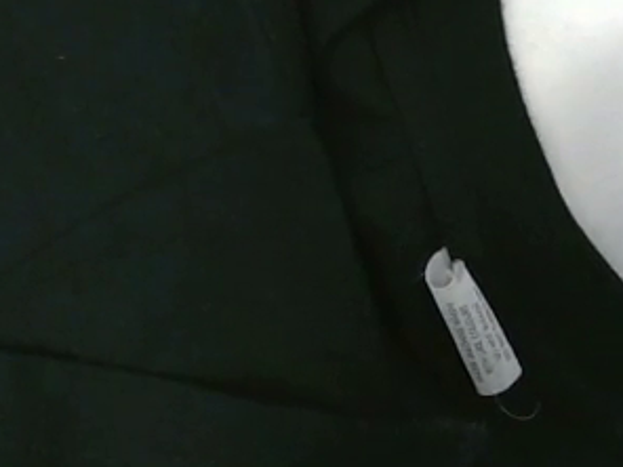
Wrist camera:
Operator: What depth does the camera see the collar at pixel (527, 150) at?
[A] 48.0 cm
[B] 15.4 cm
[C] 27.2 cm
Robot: B
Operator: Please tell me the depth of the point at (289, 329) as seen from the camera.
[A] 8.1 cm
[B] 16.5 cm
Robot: B
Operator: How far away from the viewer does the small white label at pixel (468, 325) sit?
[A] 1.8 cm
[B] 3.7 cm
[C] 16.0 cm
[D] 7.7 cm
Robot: C
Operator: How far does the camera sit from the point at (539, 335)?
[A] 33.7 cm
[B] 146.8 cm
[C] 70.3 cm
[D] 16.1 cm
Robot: D
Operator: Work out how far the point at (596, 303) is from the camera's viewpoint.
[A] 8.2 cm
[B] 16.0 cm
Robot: B
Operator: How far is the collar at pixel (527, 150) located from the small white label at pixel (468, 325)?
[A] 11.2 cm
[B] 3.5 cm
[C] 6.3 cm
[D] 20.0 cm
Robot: B
